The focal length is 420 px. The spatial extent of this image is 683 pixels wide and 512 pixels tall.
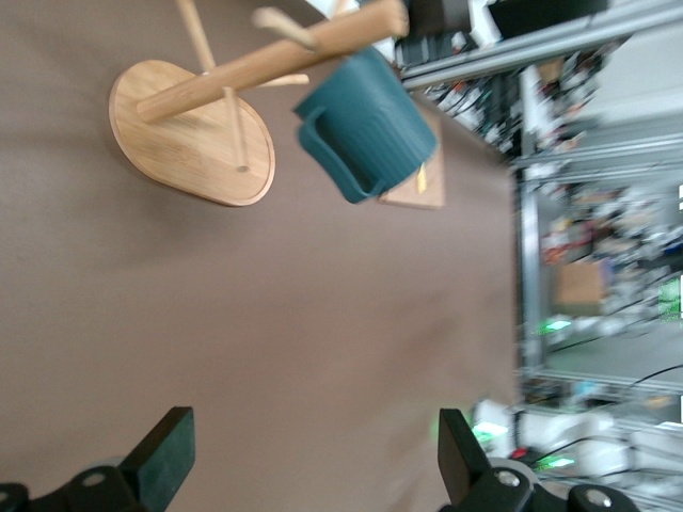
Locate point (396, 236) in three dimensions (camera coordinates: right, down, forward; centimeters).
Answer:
(11.3, -5.3, 90.9)

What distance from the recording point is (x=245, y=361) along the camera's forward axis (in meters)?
0.53

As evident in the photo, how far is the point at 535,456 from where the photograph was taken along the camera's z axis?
1.26 metres

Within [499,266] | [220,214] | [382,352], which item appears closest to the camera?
[220,214]

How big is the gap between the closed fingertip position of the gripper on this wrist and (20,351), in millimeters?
297

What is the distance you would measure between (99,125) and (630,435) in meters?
1.41

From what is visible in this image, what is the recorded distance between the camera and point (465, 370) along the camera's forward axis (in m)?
1.31

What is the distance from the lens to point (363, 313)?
2.557ft

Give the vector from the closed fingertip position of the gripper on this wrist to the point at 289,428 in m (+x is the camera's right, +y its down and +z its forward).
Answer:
(-0.069, 0.181, 0.432)

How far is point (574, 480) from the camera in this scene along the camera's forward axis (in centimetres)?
115.4

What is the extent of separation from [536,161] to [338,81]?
1.88 meters

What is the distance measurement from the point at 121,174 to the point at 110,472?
359mm

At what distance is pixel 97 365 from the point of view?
376mm

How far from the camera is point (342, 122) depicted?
30.3 centimetres

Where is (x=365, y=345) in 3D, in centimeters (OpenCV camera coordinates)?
(3.9, 16.0, 78.4)

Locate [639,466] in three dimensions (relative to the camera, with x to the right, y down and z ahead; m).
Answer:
(0.786, 0.550, 1.093)

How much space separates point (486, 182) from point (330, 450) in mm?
1237

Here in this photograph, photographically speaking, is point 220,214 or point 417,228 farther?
point 417,228

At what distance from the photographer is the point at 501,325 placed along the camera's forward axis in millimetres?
1750

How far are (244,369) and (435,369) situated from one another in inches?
27.22

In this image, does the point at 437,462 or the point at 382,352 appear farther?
the point at 437,462

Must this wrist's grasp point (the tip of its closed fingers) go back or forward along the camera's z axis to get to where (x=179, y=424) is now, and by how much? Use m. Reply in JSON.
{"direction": "back", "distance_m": 0.028}

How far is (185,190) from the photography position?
1.491 ft

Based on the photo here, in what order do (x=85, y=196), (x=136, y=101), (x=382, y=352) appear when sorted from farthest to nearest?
1. (x=382, y=352)
2. (x=136, y=101)
3. (x=85, y=196)

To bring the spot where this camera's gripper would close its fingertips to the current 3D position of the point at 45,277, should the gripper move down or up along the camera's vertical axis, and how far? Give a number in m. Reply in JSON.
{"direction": "up", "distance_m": 0.048}

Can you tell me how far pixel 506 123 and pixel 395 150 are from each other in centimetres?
164.7

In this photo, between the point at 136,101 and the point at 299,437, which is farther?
the point at 299,437
